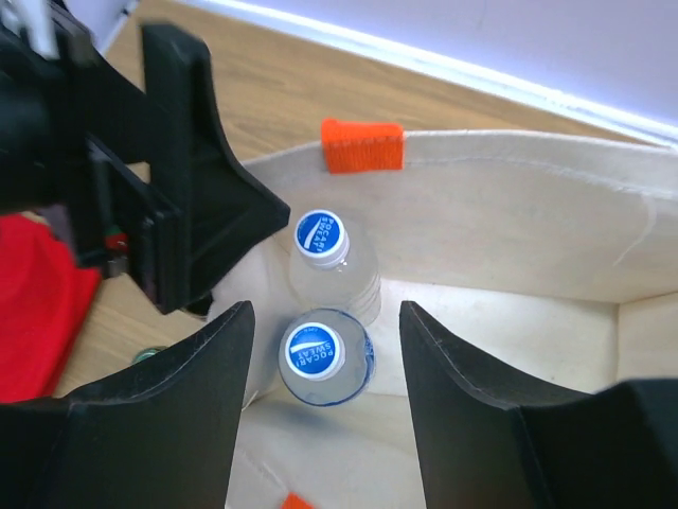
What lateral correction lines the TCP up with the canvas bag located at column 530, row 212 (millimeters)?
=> Right by 123 mm
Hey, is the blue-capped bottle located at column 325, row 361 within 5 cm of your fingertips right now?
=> No
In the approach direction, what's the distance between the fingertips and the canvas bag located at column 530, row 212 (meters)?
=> 0.104 m
